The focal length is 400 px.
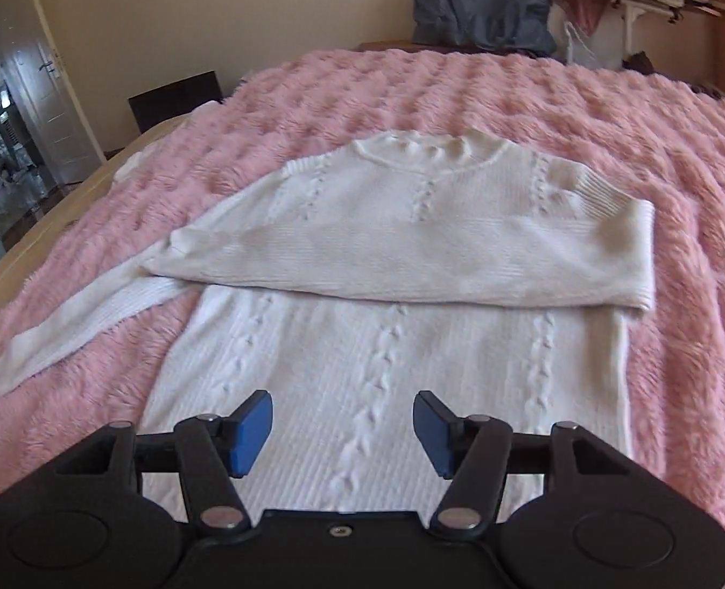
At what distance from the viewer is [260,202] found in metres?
0.391

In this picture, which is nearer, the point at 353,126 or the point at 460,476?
the point at 460,476

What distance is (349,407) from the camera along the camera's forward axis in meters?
0.227

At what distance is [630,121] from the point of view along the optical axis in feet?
1.325

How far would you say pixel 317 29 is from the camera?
1.528m

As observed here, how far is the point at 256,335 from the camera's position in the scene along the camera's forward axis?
0.910 feet

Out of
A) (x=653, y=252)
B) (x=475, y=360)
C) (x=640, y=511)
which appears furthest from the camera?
(x=653, y=252)

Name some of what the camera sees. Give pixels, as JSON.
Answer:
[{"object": "pink fluffy blanket", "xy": [688, 229]}, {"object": "white cable-knit sweater", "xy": [393, 294]}]

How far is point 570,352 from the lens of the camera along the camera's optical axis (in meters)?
0.221

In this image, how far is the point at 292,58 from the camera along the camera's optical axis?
64.96 inches

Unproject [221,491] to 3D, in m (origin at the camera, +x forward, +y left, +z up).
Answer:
(0.061, 0.024, -0.034)

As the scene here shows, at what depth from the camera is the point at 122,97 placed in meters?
1.984

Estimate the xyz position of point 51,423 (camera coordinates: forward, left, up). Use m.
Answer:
(0.237, 0.247, -0.102)

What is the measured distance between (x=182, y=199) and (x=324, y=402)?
1.076 feet

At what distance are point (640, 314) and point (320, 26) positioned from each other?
5.951 feet

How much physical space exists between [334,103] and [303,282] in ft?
1.244

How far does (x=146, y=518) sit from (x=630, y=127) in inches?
22.51

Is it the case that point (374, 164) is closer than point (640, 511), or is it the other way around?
point (640, 511)
